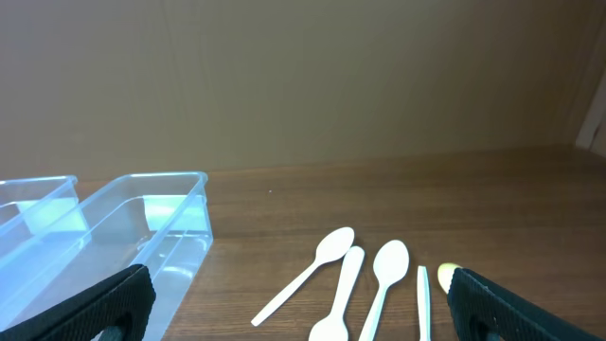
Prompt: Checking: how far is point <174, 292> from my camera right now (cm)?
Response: ~33.1 cm

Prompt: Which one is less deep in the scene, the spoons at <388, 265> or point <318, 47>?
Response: The spoons at <388, 265>

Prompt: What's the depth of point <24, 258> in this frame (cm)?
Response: ~32.3 cm

